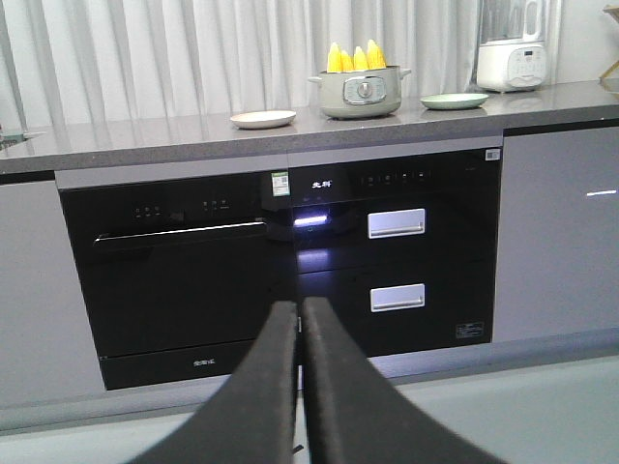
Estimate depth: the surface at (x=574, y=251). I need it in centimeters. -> It's about 141.6 centimeters away.
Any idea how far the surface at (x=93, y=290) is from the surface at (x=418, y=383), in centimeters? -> I'd say 98.2 centimeters.
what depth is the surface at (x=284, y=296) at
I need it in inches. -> About 53.2 inches from the camera.
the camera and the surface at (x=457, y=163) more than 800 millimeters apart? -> Yes
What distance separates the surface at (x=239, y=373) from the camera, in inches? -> About 3.3 inches from the camera.
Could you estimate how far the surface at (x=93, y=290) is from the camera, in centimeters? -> It's 128.6 centimeters away.
